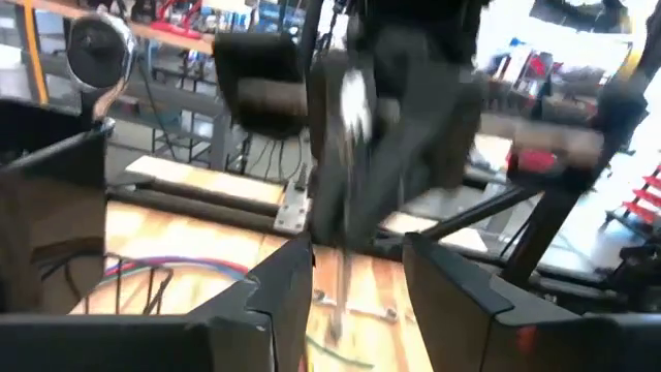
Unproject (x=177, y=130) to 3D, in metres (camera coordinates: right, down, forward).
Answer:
(-1.121, -0.421, 2.389)

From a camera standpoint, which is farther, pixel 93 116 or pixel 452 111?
pixel 93 116

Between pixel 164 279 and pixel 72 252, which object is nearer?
pixel 72 252

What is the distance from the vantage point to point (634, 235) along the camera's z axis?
2909 mm

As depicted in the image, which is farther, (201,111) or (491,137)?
(201,111)

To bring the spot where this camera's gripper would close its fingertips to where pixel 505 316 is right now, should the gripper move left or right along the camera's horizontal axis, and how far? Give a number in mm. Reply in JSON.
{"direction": "right", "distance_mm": 20}

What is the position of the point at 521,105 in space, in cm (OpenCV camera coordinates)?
(8.4, -3.7, 14.9)

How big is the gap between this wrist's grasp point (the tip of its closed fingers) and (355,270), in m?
0.46

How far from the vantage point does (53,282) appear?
21.2cm

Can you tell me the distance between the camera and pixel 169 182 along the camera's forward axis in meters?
0.64

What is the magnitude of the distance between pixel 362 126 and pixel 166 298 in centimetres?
39.9

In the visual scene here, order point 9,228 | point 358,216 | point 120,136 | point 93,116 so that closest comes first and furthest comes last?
point 358,216
point 9,228
point 93,116
point 120,136

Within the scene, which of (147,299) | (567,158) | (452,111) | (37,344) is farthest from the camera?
(147,299)

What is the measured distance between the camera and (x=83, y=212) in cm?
22.5

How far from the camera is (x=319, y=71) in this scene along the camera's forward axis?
0.14 m

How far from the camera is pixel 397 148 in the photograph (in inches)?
4.74

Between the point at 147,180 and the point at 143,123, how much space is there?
1969mm

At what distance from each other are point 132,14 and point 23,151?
2.02 meters

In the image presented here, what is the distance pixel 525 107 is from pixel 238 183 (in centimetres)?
64.1

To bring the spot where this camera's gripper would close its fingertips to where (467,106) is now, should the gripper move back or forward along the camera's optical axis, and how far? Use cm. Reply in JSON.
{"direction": "forward", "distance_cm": 2.0}

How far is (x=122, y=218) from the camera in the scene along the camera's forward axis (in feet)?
1.75

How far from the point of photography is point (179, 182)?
646 millimetres

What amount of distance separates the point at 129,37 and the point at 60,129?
8.6 centimetres

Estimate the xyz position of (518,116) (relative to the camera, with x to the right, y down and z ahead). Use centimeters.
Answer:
(8.3, -3.3, 14.8)

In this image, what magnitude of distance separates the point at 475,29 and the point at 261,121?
0.12m

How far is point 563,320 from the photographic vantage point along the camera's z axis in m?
0.04

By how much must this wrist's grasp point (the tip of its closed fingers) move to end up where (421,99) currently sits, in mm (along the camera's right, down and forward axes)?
(24, -54, 19)
